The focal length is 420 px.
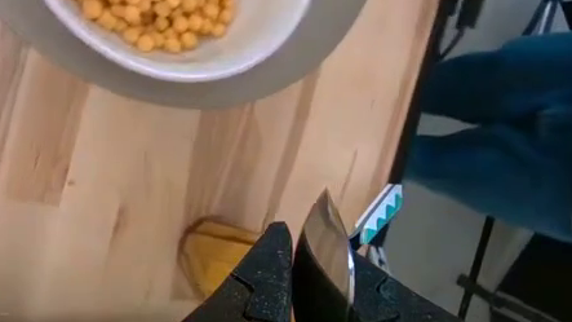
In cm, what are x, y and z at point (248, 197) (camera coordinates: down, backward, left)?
(3.4, -39.4, 3.6)

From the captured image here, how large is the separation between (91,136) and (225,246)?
0.439 ft

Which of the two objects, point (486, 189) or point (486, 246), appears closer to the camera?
point (486, 189)

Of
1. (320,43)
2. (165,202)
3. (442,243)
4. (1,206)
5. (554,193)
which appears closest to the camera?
(1,206)

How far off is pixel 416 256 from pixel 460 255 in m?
0.310

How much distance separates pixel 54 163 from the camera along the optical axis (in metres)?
0.302

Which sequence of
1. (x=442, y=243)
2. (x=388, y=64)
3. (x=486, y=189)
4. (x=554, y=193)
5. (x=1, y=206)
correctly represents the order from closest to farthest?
(x=1, y=206)
(x=388, y=64)
(x=554, y=193)
(x=486, y=189)
(x=442, y=243)

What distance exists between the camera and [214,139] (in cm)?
36.8

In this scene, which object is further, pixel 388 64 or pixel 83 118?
pixel 388 64

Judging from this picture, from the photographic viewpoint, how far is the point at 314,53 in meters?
0.407

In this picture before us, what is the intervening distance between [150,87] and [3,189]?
131mm

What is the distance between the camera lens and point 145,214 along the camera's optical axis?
34.4cm

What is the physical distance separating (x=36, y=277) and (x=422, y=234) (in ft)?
5.839

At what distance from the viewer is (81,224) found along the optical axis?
1.042 feet

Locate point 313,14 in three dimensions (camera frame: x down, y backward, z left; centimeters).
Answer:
(-13.8, -40.0, -2.5)

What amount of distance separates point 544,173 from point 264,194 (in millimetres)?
625

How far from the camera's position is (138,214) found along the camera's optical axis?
1.119 ft

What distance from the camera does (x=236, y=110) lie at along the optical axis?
14.76 inches

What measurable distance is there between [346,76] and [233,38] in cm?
15.8

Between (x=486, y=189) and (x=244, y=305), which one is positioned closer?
(x=244, y=305)

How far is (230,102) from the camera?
1.209 ft

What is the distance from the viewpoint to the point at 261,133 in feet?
1.282

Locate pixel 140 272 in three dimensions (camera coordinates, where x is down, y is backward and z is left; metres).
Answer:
(0.095, -0.348, 0.125)
